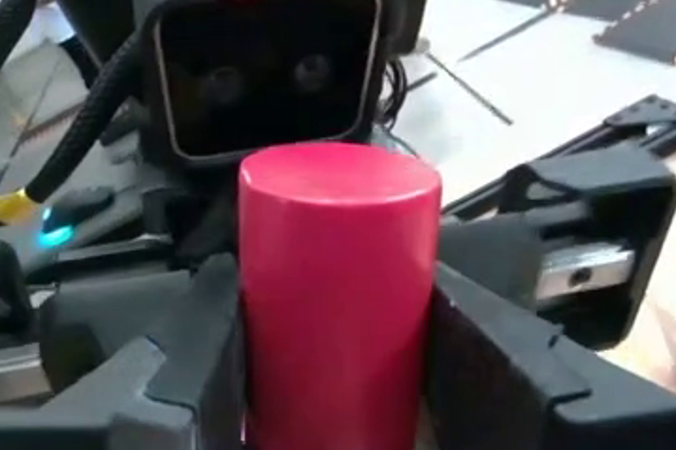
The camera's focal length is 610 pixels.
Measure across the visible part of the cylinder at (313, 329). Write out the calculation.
Actual span ≈ 2.6 cm
Edges: (247, 329), (424, 329)
Apparent span = 424 − 247 = 177 px
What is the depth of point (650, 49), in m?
2.459
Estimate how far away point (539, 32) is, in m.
3.012
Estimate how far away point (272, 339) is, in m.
0.087
